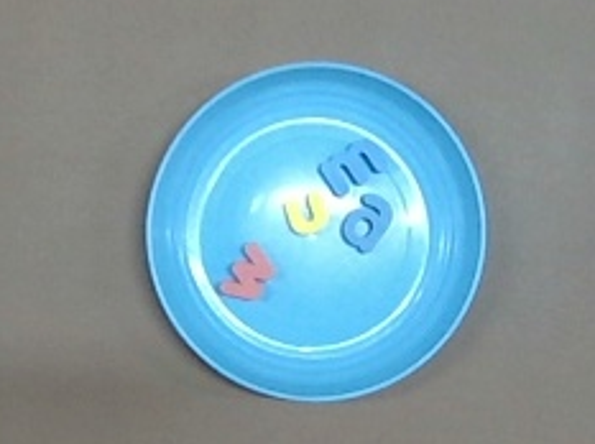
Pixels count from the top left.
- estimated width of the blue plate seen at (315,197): 197 millimetres
